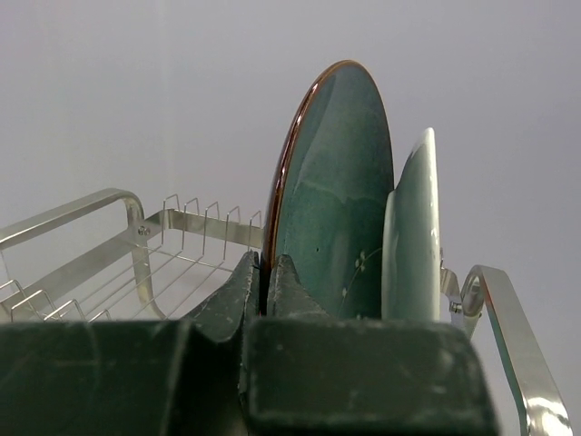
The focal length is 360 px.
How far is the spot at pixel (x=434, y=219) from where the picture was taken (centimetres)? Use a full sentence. The depth of the spot at pixel (x=434, y=219) is 16.9 centimetres.
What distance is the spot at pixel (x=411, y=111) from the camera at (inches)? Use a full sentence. The depth of the spot at pixel (x=411, y=111) is 16.8 inches.
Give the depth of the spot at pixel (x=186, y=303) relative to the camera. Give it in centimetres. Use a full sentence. The distance between the lens and the spot at pixel (x=186, y=303) is 65.0 centimetres.
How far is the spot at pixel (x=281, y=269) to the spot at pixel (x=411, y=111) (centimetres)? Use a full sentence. The spot at pixel (x=281, y=269) and the spot at pixel (x=411, y=111) sit about 37.4 centimetres from each other.
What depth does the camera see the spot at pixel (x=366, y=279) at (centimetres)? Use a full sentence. From the viewpoint of this photo, the spot at pixel (x=366, y=279) is 22.9 centimetres away.
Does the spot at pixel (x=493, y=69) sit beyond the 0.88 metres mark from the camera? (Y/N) N.
